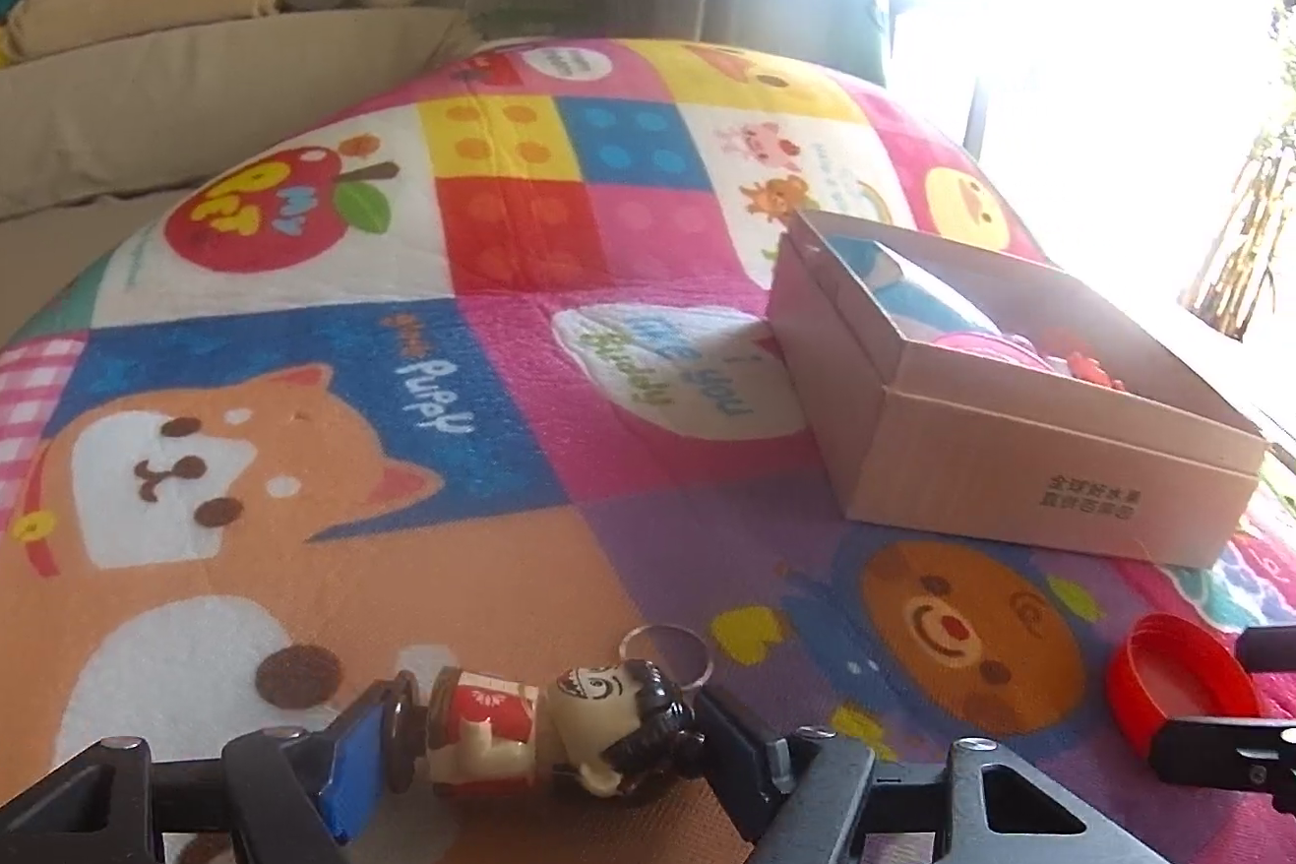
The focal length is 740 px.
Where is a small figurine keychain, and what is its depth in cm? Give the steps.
Pixel: (610, 729)
Endpoints: (425, 710), (691, 710)
Apparent span = 691 − 425 = 266 px
Actual span ≈ 4.9 cm
Distance = focal length × actual span / apparent span = 740 × 4.9 / 266 = 13.6 cm
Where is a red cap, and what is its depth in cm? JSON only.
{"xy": [1162, 671], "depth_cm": 18.4}
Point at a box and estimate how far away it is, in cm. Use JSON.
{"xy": [938, 441], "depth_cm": 21.6}
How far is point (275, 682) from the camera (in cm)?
17.4
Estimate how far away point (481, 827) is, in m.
0.15
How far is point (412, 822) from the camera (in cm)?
14.6
